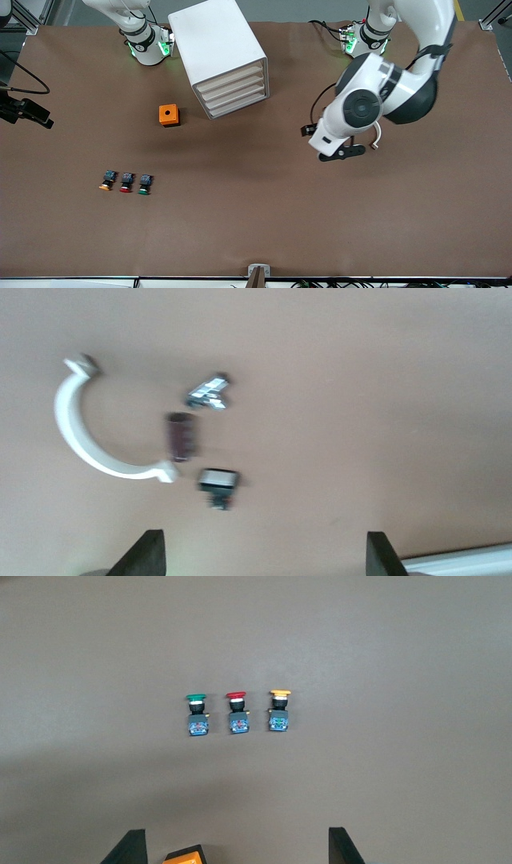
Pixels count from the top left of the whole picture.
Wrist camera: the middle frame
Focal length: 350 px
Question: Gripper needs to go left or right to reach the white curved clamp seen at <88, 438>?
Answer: left

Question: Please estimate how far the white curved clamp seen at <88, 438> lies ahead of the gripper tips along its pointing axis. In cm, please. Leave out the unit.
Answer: 31.8

